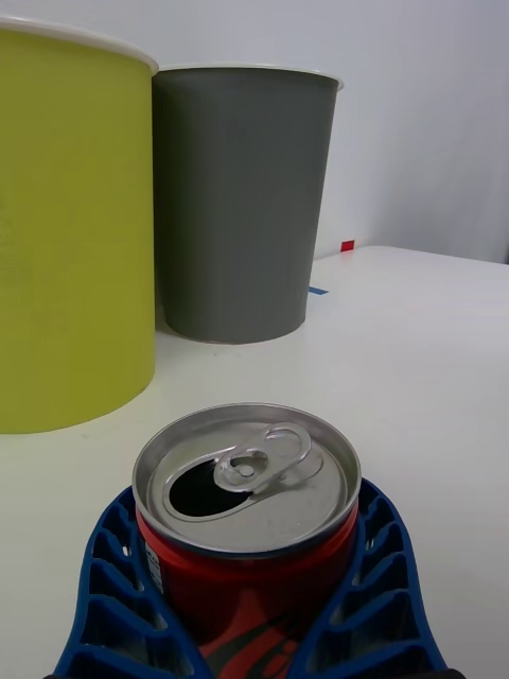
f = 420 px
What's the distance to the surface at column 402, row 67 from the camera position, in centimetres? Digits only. 72
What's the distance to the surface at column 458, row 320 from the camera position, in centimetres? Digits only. 46
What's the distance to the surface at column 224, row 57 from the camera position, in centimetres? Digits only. 49
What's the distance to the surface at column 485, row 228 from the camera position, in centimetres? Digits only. 125
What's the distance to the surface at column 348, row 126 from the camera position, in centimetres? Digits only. 67
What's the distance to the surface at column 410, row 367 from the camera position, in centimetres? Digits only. 37
